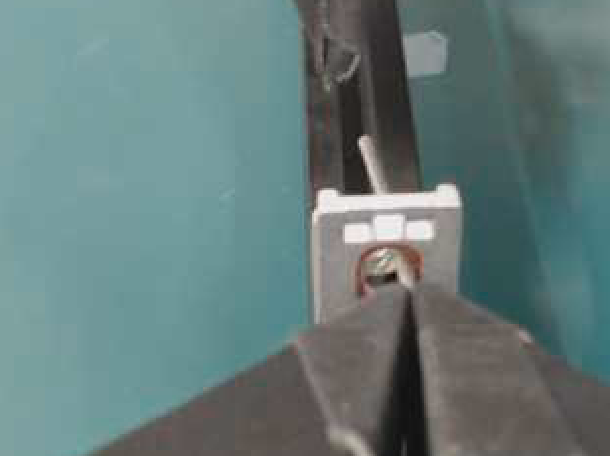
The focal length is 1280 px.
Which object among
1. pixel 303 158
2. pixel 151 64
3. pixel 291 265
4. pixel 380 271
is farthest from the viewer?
pixel 151 64

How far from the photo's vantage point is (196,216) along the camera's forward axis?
26.2 cm

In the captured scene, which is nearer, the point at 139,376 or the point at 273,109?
the point at 139,376

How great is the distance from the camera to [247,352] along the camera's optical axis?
23.4 centimetres

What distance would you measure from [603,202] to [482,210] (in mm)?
26

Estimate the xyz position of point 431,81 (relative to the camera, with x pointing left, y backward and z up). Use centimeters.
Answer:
(-2.9, -29.8, 3.4)

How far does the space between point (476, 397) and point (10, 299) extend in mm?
159

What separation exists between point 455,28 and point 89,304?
12.2cm

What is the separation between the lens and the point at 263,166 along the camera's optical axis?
0.274 m

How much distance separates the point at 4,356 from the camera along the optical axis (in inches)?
9.23

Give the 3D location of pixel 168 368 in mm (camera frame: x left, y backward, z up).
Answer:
(24, -231, -25)

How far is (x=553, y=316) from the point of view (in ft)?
0.789

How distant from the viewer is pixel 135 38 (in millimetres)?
311

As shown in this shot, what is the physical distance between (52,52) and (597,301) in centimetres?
14.2

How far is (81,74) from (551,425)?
0.223 m

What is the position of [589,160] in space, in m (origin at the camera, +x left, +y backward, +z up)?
(-0.062, -0.275, 0.015)

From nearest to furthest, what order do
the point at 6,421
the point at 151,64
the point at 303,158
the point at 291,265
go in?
the point at 6,421
the point at 291,265
the point at 303,158
the point at 151,64

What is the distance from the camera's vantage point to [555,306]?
24.2 centimetres

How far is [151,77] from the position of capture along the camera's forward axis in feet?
0.980

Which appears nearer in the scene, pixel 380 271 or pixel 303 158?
pixel 380 271

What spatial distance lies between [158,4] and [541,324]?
0.136 meters

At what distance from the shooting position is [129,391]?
0.745ft

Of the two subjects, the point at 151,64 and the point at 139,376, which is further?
the point at 151,64
